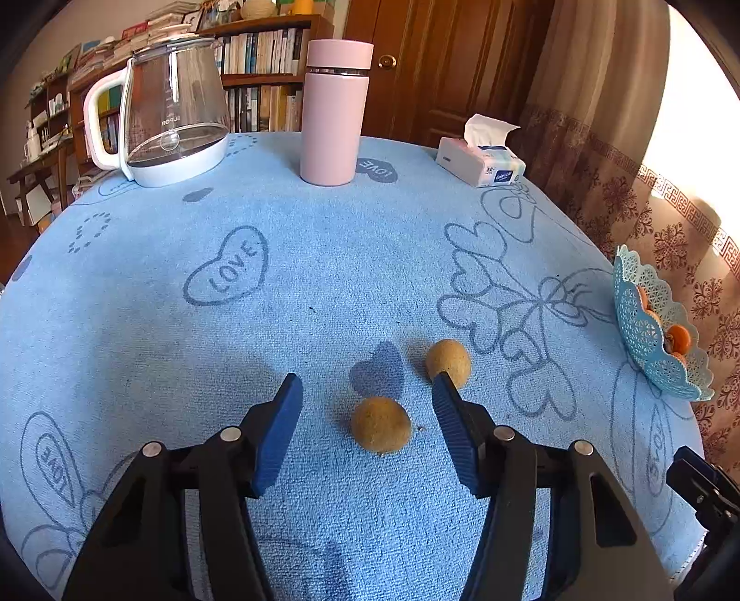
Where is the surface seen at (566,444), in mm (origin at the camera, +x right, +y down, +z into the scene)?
(125, 87, 129)

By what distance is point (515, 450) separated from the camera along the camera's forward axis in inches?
2.54

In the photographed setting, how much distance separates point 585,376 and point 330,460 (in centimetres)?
19.2

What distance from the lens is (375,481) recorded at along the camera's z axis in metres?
0.111

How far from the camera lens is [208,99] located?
237 millimetres

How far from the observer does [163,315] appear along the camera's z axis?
14.6cm

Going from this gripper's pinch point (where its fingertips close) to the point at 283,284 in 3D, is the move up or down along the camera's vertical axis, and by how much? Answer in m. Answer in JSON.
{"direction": "up", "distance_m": 0.048}

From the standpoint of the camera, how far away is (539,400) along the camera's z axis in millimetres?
151

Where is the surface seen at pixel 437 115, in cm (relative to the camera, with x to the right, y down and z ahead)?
(30.3, -81.7, 100.1)

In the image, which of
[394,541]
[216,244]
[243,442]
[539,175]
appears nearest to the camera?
[243,442]

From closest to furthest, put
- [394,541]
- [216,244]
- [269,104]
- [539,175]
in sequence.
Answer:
[394,541] < [216,244] < [539,175] < [269,104]

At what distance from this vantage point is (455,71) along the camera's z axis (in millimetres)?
843

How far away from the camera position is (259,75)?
0.767m

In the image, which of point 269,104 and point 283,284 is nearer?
point 283,284

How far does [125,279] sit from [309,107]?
0.737 ft

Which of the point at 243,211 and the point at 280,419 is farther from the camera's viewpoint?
the point at 243,211

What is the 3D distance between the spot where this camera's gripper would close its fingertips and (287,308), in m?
0.070

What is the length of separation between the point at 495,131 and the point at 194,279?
1.473 ft

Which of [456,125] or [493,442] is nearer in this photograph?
[493,442]

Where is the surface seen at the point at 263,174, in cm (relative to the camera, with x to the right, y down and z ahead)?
(-11.7, -14.8, 28.3)

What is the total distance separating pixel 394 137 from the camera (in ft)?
3.597

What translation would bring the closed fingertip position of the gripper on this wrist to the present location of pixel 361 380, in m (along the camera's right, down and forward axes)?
(-0.003, 0.005, 0.016)

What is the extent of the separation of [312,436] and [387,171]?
316mm

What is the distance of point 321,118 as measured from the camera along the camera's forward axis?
23.0 cm

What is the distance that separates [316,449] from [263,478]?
0.056m

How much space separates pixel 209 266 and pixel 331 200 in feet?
0.443

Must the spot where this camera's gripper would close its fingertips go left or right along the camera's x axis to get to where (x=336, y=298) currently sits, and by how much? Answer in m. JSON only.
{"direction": "left", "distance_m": 0.019}
